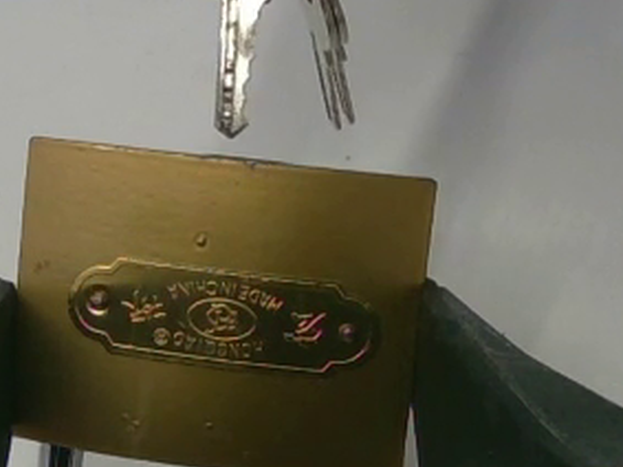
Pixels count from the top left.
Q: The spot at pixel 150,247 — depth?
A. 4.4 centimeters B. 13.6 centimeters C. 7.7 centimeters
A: B.
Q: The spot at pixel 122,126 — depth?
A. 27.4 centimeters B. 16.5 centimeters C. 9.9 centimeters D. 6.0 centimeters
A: A.
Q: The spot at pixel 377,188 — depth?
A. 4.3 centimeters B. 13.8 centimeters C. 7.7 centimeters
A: B.
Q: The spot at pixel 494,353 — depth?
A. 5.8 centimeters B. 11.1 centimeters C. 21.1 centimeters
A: B.
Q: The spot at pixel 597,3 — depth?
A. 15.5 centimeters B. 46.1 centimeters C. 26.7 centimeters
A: C.
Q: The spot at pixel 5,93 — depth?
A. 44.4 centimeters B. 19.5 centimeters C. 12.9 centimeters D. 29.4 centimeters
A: D.
